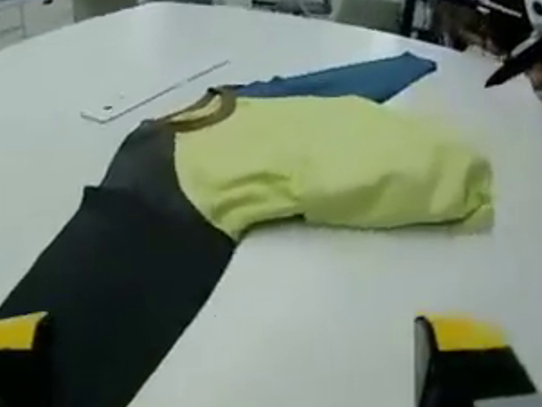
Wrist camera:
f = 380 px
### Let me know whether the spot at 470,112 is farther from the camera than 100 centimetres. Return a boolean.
False

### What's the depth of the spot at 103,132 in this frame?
Roughly 41 centimetres

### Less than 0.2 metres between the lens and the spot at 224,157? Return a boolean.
False

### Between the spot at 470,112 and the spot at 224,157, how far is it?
Roughly 39 centimetres

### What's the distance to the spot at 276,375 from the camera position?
Roughly 20 centimetres

